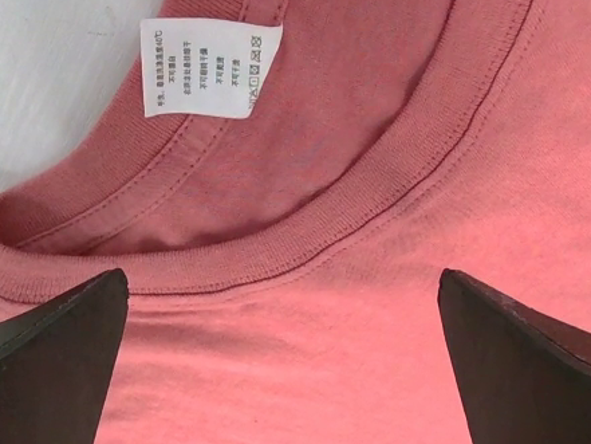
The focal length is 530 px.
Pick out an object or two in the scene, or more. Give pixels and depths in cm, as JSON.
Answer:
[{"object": "white label", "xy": [212, 69], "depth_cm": 13.1}]

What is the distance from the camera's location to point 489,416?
11.3 cm

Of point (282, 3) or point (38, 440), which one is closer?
point (38, 440)

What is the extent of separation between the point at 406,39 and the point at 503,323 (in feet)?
0.254

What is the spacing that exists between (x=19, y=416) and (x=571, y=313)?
0.180 m

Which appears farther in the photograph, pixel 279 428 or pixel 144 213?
pixel 279 428

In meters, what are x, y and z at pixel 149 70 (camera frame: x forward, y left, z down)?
(0.126, 0.035, -0.036)

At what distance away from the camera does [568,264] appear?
18.1cm

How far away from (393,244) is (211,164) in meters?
0.063

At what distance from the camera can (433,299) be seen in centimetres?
18.2

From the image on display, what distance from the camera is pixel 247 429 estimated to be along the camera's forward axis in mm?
204

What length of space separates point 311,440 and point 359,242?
0.307ft

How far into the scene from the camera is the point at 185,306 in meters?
0.169

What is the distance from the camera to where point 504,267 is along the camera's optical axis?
0.179 metres

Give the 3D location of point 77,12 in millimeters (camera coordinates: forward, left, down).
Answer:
(129, 55, -52)

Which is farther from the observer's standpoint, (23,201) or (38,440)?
(23,201)

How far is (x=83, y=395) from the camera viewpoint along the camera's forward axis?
117mm

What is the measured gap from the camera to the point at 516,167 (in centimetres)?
16.0
